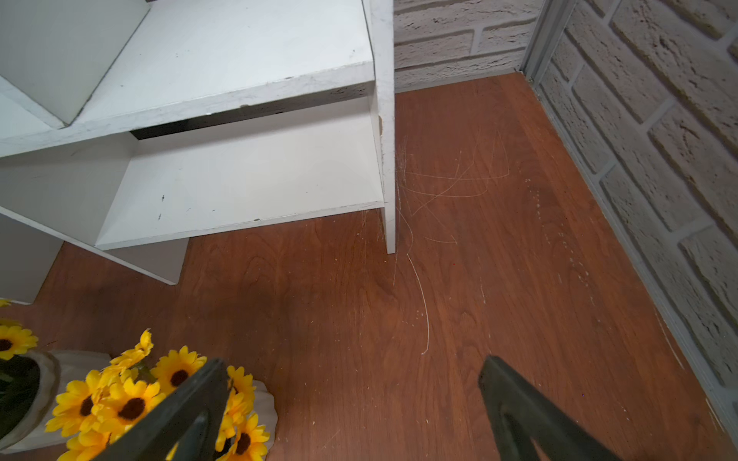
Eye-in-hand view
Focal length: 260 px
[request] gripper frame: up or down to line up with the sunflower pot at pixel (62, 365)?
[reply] down
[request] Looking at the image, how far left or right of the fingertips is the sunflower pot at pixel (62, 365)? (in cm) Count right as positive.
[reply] -33.2
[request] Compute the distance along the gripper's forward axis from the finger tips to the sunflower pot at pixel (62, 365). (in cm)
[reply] 12.8
